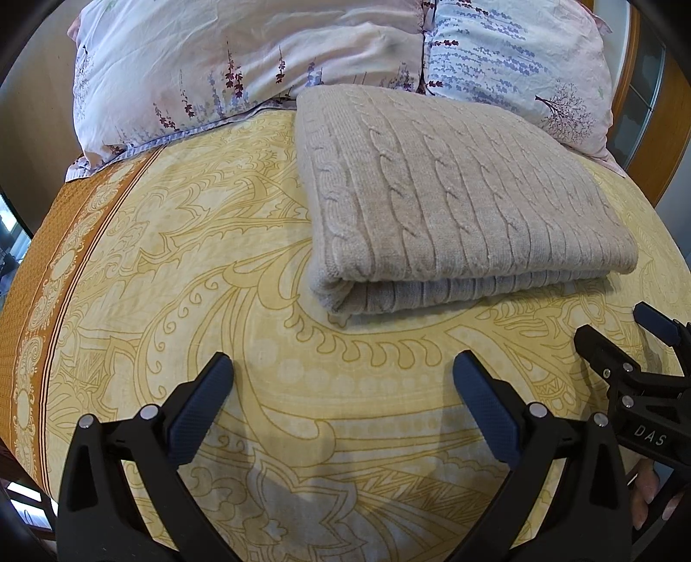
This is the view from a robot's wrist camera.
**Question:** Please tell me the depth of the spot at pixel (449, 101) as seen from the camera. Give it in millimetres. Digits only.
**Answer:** 167

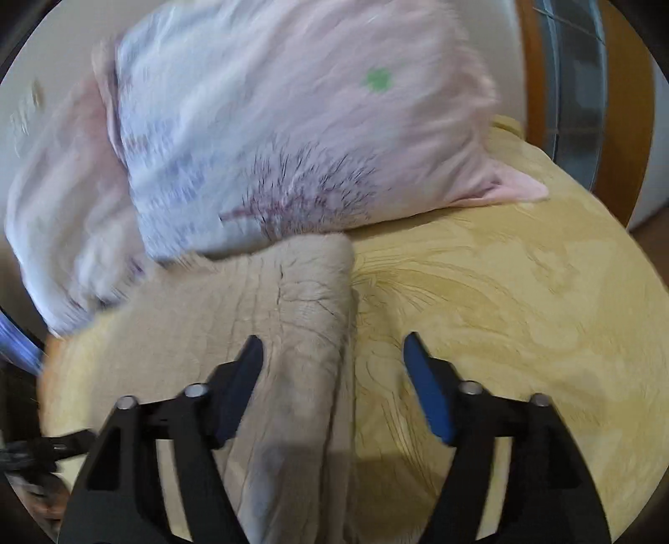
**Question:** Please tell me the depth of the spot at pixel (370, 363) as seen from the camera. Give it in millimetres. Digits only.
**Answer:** 159

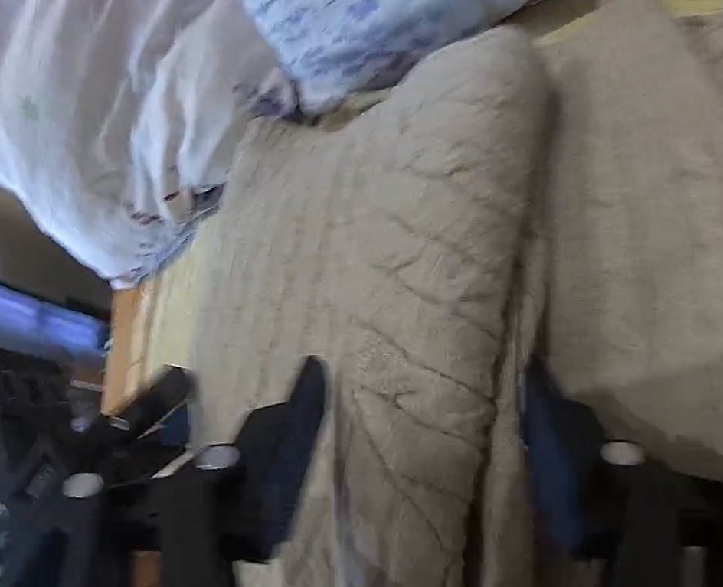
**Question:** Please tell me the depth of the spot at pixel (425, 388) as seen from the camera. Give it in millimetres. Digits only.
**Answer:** 109

